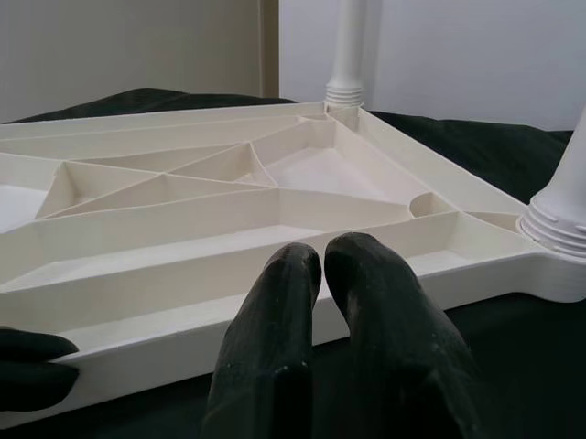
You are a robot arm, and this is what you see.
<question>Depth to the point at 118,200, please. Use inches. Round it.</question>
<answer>10 inches or so.</answer>
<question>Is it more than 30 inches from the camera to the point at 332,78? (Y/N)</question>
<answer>N</answer>
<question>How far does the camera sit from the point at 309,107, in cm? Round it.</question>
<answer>About 44 centimetres.</answer>
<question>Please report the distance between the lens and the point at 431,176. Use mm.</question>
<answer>That's 285 millimetres.</answer>
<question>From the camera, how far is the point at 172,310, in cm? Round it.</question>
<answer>Somewhere near 19 centimetres.</answer>
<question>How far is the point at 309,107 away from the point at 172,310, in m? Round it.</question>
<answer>The distance is about 0.31 metres.</answer>
